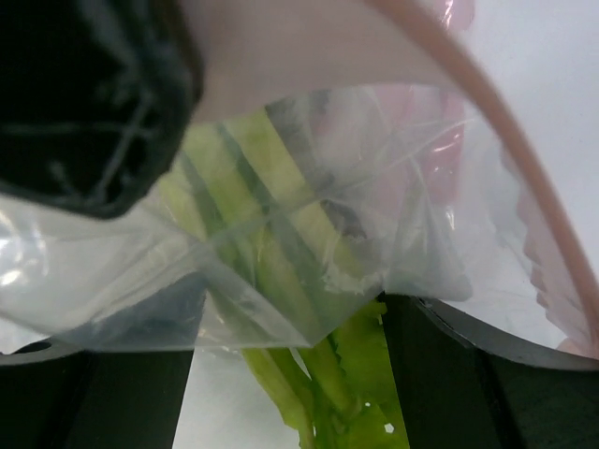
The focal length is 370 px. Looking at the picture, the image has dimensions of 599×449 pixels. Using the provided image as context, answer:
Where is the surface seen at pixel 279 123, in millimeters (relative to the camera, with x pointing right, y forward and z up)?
(-9, 163, 46)

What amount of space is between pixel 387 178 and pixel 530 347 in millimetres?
103

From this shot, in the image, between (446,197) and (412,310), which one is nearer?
(412,310)

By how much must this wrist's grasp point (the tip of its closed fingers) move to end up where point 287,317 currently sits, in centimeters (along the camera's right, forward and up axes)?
(-0.1, -0.7, -1.5)

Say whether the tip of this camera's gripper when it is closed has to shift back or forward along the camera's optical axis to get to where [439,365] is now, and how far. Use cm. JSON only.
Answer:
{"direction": "back", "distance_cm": 6.0}

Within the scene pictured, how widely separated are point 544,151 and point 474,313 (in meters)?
0.08

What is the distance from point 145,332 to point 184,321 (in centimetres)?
3.3

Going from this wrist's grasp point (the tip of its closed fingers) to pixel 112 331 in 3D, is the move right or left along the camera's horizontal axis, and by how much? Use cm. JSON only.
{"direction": "left", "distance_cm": 3.9}

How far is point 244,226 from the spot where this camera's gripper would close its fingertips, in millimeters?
27

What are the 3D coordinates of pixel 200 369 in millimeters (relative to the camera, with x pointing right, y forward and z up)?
(-45, 167, -65)

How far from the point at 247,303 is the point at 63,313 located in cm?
8.4

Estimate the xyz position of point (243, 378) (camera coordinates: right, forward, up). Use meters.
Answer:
(-0.025, 0.167, -0.069)

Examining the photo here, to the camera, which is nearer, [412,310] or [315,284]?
[412,310]

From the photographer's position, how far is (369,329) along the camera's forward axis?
0.453 feet

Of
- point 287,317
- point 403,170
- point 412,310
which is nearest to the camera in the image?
point 412,310

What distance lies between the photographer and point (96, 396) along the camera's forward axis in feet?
0.23

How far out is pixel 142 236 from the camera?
15.4cm

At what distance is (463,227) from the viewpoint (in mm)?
171

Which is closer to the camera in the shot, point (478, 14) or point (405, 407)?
point (405, 407)

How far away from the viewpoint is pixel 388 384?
0.13 metres

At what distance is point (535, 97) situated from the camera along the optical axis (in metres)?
0.17

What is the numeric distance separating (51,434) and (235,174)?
107 mm

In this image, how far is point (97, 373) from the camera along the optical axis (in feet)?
0.23

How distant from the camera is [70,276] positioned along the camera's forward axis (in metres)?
0.16

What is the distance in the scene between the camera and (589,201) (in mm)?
171

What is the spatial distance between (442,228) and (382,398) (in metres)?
0.08

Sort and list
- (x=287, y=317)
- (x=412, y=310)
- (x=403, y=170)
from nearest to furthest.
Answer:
1. (x=412, y=310)
2. (x=287, y=317)
3. (x=403, y=170)
